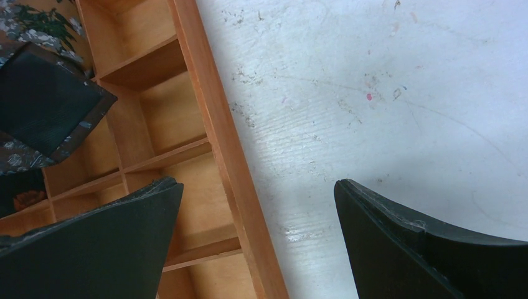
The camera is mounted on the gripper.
Is the gap between the fingertips and the wooden tray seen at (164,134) smaller than 6.9cm? Answer: nope
